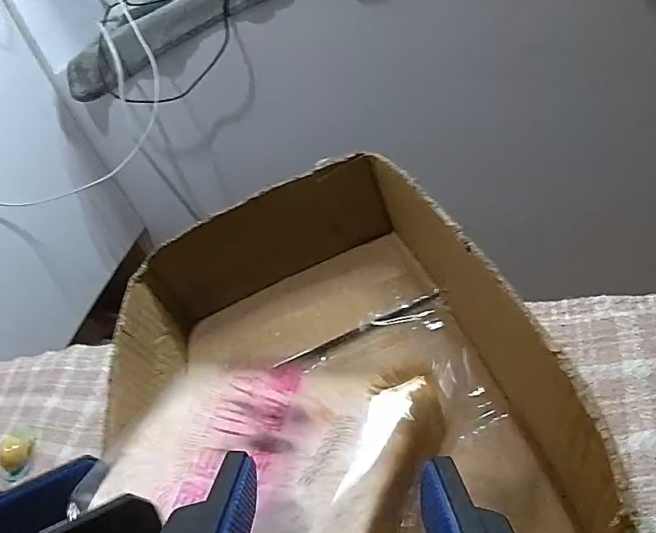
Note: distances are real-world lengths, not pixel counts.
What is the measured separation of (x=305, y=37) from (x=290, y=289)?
372mm

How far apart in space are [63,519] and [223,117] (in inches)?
23.15

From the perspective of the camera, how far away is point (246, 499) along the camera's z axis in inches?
3.94

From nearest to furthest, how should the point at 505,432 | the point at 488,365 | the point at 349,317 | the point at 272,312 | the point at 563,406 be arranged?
1. the point at 563,406
2. the point at 505,432
3. the point at 488,365
4. the point at 349,317
5. the point at 272,312

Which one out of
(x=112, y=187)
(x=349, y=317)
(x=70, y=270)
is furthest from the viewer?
(x=112, y=187)

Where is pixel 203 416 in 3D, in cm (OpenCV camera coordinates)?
(-4.0, 4.8, 15.0)

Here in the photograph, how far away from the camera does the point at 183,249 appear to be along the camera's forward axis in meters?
0.298

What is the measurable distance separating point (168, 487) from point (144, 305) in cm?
16.3

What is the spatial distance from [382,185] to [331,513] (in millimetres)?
223

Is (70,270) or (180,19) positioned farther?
(70,270)

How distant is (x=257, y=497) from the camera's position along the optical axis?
11.0 centimetres

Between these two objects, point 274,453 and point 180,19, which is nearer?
point 274,453

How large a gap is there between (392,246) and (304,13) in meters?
0.365

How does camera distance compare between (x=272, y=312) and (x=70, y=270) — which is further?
(x=70, y=270)

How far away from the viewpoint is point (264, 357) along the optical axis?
270mm

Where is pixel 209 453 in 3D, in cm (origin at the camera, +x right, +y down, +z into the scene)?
(-3.6, 5.5, 13.5)

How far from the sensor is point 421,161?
619 millimetres

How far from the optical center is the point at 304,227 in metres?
0.311

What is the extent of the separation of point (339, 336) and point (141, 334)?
0.362ft

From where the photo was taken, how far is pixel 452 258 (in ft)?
0.725

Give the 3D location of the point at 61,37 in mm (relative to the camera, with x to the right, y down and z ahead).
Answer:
(-419, -383, 642)

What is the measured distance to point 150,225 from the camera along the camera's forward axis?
81.2 cm

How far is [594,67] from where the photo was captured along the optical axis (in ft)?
1.552
